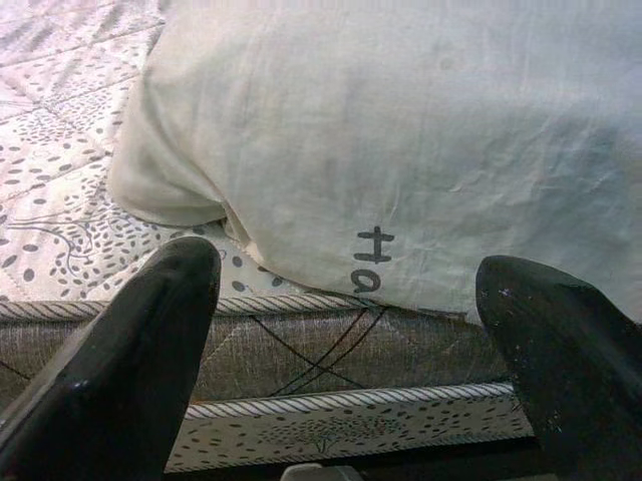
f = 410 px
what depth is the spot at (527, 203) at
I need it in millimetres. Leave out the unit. 171
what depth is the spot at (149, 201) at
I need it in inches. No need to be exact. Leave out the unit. 10
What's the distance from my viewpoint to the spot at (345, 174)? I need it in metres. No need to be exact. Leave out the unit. 0.19
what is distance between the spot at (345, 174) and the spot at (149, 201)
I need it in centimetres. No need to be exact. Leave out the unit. 13
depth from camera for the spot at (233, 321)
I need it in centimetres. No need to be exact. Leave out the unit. 22
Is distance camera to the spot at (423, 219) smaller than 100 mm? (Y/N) N.
